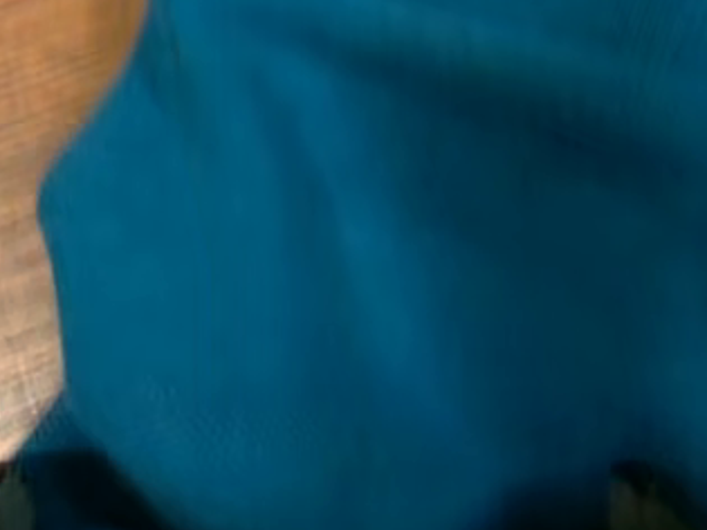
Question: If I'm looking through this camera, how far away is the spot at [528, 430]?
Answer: 4.3 inches

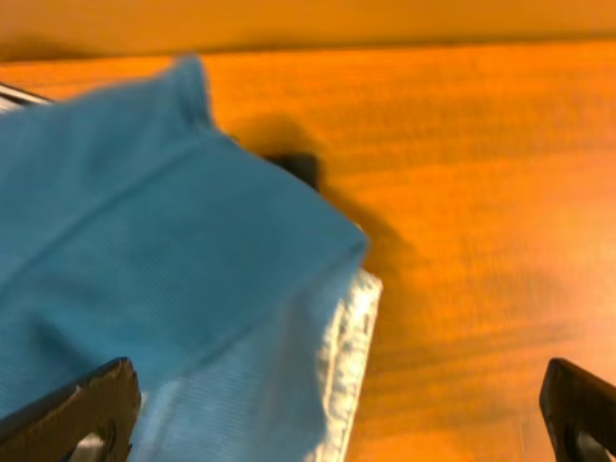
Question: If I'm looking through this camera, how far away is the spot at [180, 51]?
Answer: 12.7 inches

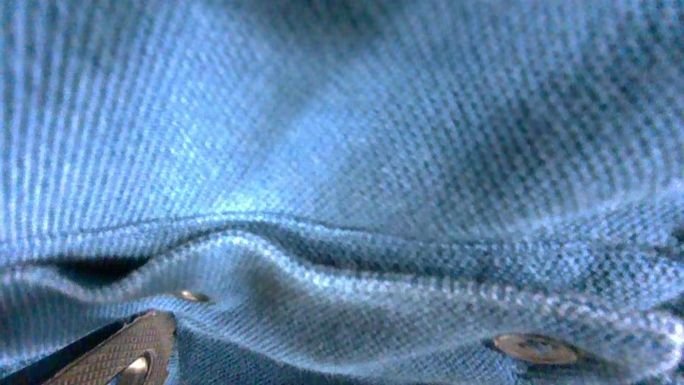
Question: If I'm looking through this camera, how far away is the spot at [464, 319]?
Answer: 2.6 inches

